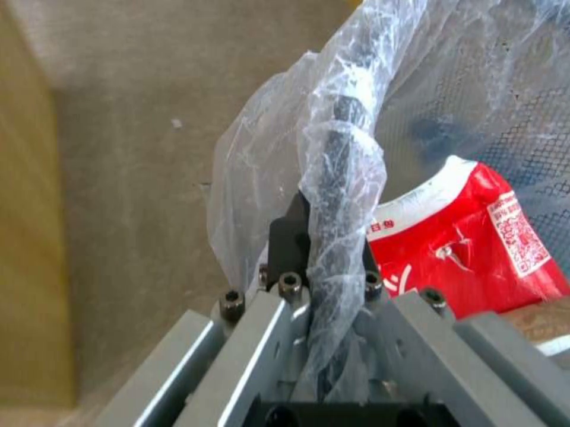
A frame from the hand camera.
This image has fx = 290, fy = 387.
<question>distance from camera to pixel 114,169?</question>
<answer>About 43.0 cm.</answer>
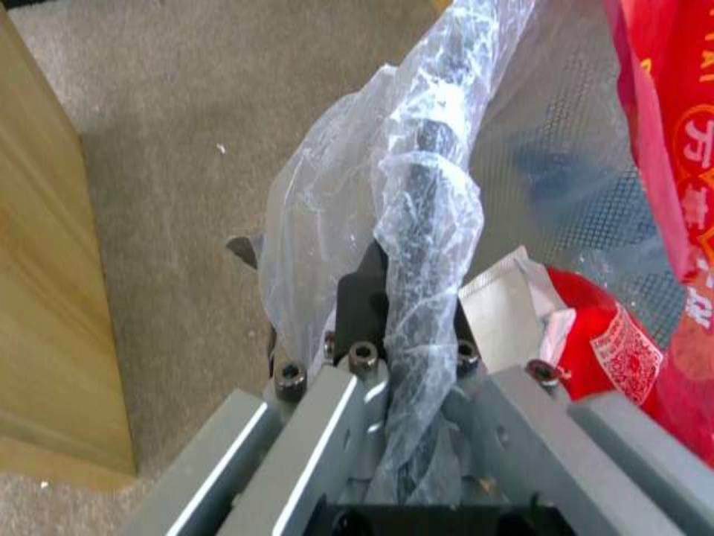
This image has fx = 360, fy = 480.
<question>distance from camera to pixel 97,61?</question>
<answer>About 54.3 cm.</answer>
